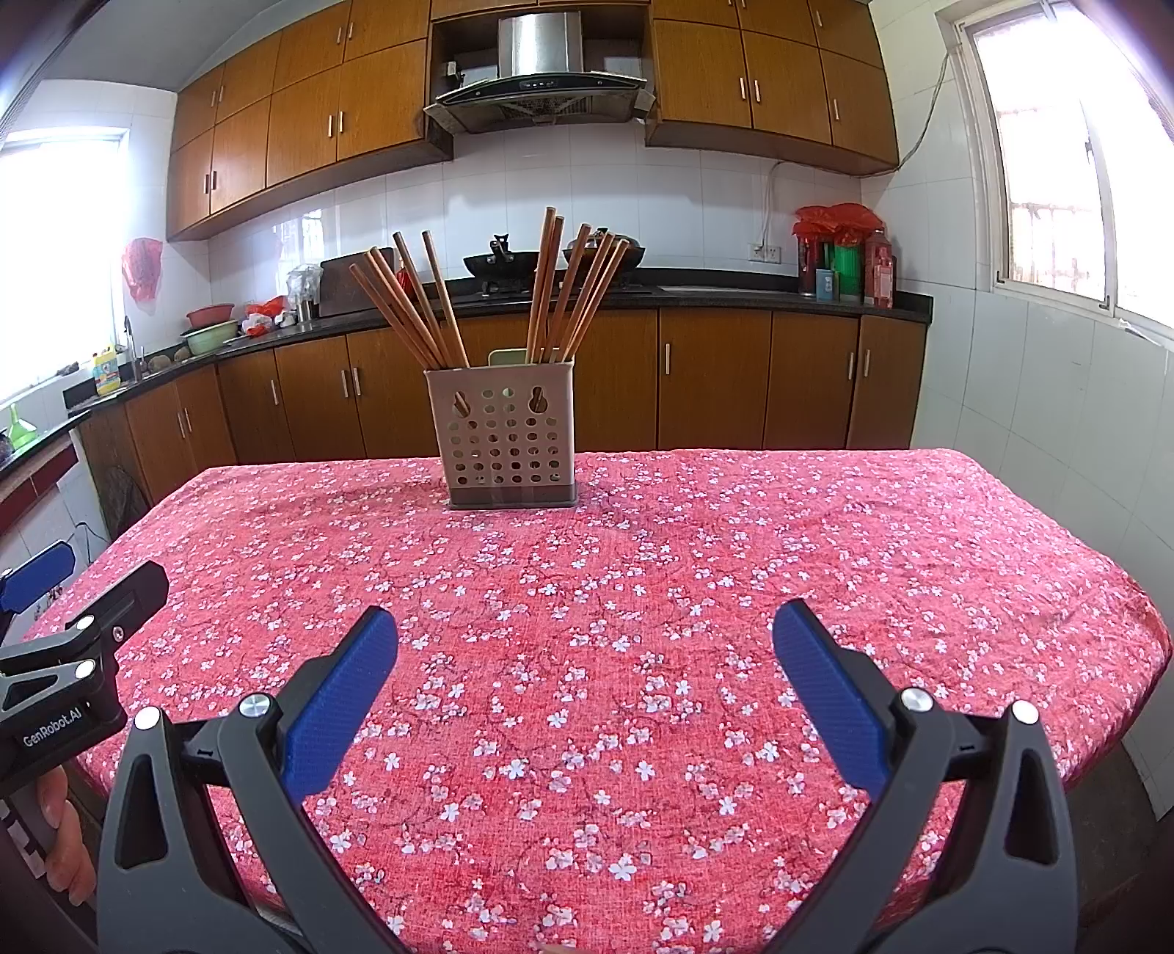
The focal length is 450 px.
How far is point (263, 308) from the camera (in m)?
1.814
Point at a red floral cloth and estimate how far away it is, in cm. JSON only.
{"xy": [588, 756], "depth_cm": 20.0}
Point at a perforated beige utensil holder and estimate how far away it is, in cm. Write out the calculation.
Position in the image: (503, 422)
Opposite edges: (436, 432), (572, 428)
Apparent size = √((572 - 436)² + (432 - 428)²) = 136 px
Physical size ≈ 12.7 cm
Depth = focal length · physical size / apparent size = 450 · 12.7 / 136 = 42.0 cm
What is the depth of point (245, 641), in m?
0.252
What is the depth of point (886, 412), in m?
1.583
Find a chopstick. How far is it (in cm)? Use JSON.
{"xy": [454, 326], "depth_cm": 35.7}
